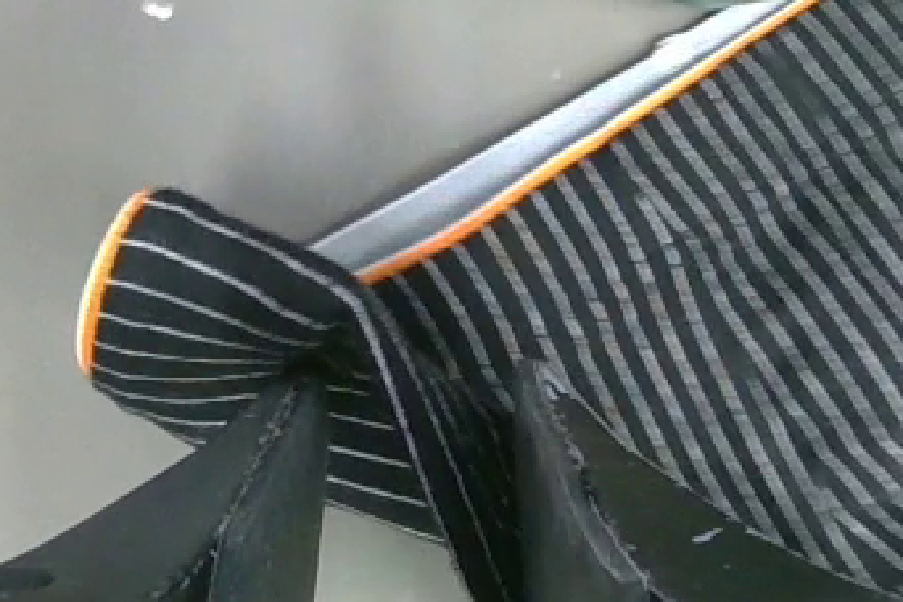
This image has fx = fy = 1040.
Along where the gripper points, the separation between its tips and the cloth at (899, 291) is 28 millimeters.
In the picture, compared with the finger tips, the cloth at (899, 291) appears higher.
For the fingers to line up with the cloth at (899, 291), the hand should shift 83 millimeters right.
